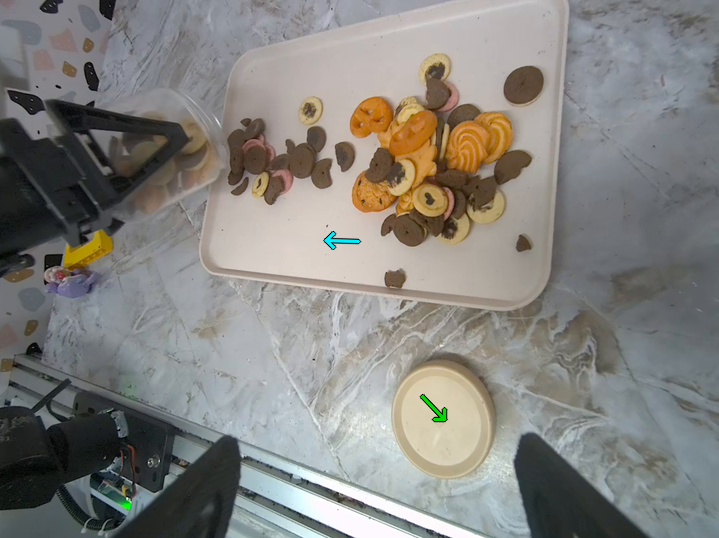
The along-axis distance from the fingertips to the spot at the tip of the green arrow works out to 11.2 cm.
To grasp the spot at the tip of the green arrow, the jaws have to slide right.
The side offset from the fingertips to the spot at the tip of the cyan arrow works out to 5.8 cm left.
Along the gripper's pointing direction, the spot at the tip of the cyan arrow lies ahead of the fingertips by 24.4 cm.
